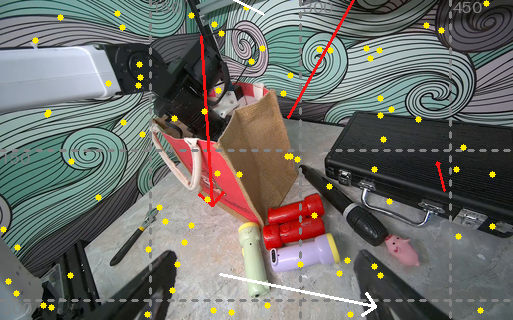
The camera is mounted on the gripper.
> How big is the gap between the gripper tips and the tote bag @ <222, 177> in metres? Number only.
0.251
